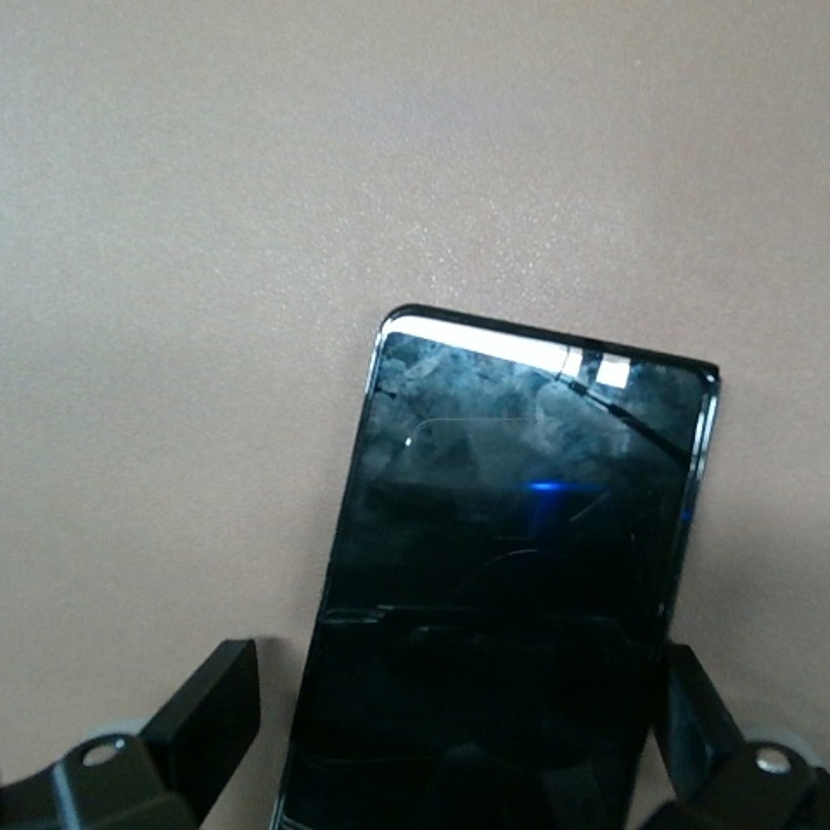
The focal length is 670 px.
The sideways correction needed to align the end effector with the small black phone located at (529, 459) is 16 mm right.
